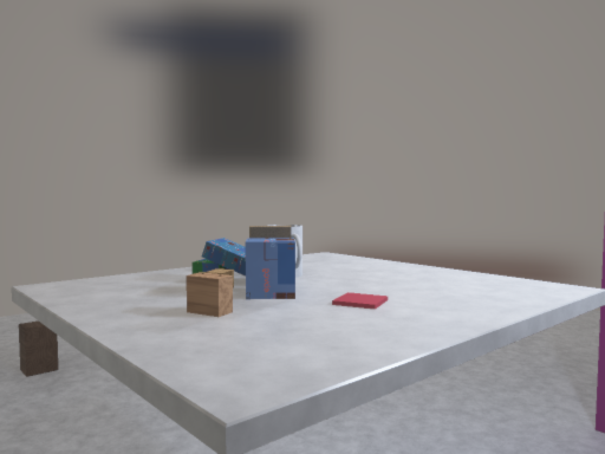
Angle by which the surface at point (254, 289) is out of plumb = 0°
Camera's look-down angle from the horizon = 4°
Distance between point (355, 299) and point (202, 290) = 0.24 m
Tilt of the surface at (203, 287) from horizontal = 90°
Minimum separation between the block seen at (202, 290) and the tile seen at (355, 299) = 0.16 m
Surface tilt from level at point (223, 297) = 90°
